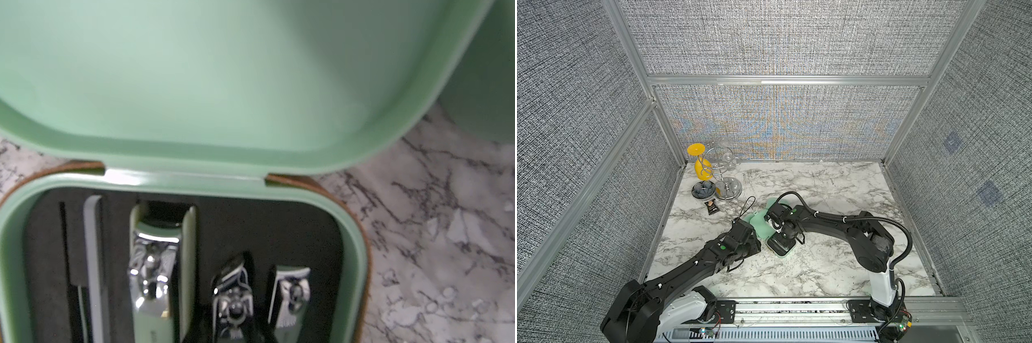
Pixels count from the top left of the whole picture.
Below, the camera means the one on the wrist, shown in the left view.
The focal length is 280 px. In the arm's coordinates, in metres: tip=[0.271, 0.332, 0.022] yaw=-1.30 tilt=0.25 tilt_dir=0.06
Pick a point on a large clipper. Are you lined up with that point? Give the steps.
Large clipper: at (155, 298)
Spot straight below the gripper: (231, 309)
Error right in the image ≈ -0.024 m
Error up in the image ≈ 0.020 m
Image right, in the arm's axes = (cos(yaw), sin(yaw)) = (cos(-1.30), sin(-1.30)) = (0.267, -0.964)
Image up, in the arm's axes = (-sin(yaw), cos(yaw)) = (0.964, 0.267)
Move = error right × image right + error up × image up = -0.024 × (0.267, -0.964) + 0.020 × (0.964, 0.267) = (0.013, 0.028) m
Target = tip + move = (0.271, 0.332) + (0.013, 0.028) = (0.284, 0.360) m
Length of the move = √(0.013² + 0.028²) = 0.031 m
Lined up (within 0.02 m)? 0.031 ≥ 0.02, so no
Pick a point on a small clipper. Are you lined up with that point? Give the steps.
Small clipper: at (290, 302)
Spot straight below the gripper: (231, 309)
Error right in the image ≈ 0.018 m
Error up in the image ≈ 0.015 m
Image right, in the arm's axes = (cos(yaw), sin(yaw)) = (cos(-1.30), sin(-1.30)) = (0.267, -0.964)
Image up, in the arm's axes = (-sin(yaw), cos(yaw)) = (0.964, 0.267)
Move = error right × image right + error up × image up = 0.018 × (0.267, -0.964) + 0.015 × (0.964, 0.267) = (0.019, -0.013) m
Target = tip + move = (0.271, 0.332) + (0.019, -0.013) = (0.290, 0.319) m
Length of the move = √(0.019² + (-0.013)²) = 0.023 m
Lined up (within 0.02 m)? 0.023 ≥ 0.02, so no
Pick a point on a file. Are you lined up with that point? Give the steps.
File: at (96, 298)
Spot straight below the gripper: (231, 309)
Error right in the image ≈ -0.043 m
Error up in the image ≈ 0.016 m
Image right, in the arm's axes = (cos(yaw), sin(yaw)) = (cos(-1.30), sin(-1.30)) = (0.267, -0.964)
Image up, in the arm's axes = (-sin(yaw), cos(yaw)) = (0.964, 0.267)
Move = error right × image right + error up × image up = -0.043 × (0.267, -0.964) + 0.016 × (0.964, 0.267) = (0.004, 0.046) m
Target = tip + move = (0.271, 0.332) + (0.004, 0.046) = (0.275, 0.378) m
Length of the move = √(0.004² + 0.046²) = 0.046 m
Lined up (within 0.02 m)? 0.046 ≥ 0.02, so no
